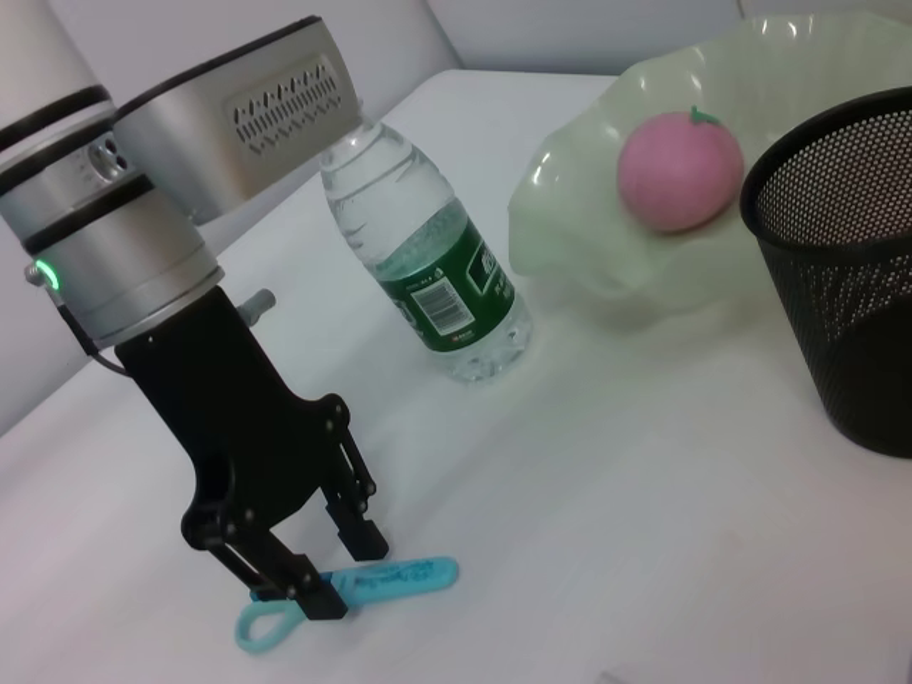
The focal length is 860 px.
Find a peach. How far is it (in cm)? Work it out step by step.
Location: (680, 171)
Edge pixels: (621, 199), (736, 142)
Size in the image = √((736 − 621)² + (199 − 142)²) = 128 px
True size ≈ 6.5 cm
Depth = focal length × true size ÷ size in the image = 860 × 6.5 ÷ 128 = 43.7 cm
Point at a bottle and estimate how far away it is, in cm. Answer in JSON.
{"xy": [428, 264], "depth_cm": 42.7}
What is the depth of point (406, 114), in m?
0.853
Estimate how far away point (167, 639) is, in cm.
45.6
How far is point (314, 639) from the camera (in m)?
0.401
